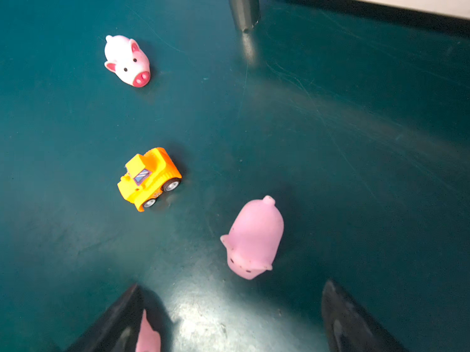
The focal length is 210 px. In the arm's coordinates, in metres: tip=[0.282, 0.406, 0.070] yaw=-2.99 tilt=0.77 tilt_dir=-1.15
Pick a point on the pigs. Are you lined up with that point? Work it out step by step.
Pigs: pixel (253, 238)
Spot straight below the gripper: (240, 277)
Error right in the picture ~ 0.009 m
Error up in the picture ~ 0.022 m
Picture right, in the arm's axes = (cos(yaw), sin(yaw)) = (cos(-2.99), sin(-2.99)) = (-0.989, -0.151)
Picture up, in the arm's axes = (-sin(yaw), cos(yaw)) = (0.151, -0.989)
Move = error right * picture right + error up * picture up = 0.009 * (-0.989, -0.151) + 0.022 * (0.151, -0.989) = (-0.006, -0.023) m
Goal = tip + move = (0.282, 0.406) + (-0.006, -0.023) = (0.276, 0.383) m
Length of the move = sqrt((-0.006)**2 + (-0.023)**2) = 0.024 m
Lined up (within 0.02 m)? 0.024 >= 0.02, so no
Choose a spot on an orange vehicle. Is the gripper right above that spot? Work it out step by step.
Orange vehicle: pixel (148, 178)
Spot straight below the gripper: (240, 277)
Error right in the picture ~ -0.066 m
Error up in the picture ~ 0.061 m
Picture right, in the arm's axes = (cos(yaw), sin(yaw)) = (cos(-2.99), sin(-2.99)) = (-0.989, -0.151)
Picture up, in the arm's axes = (-sin(yaw), cos(yaw)) = (0.151, -0.989)
Move = error right * picture right + error up * picture up = -0.066 * (-0.989, -0.151) + 0.061 * (0.151, -0.989) = (0.074, -0.050) m
Goal = tip + move = (0.282, 0.406) + (0.074, -0.050) = (0.356, 0.356) m
Length of the move = sqrt(0.074**2 + (-0.050)**2) = 0.089 m
Lined up (within 0.02 m)? 0.089 >= 0.02, so no
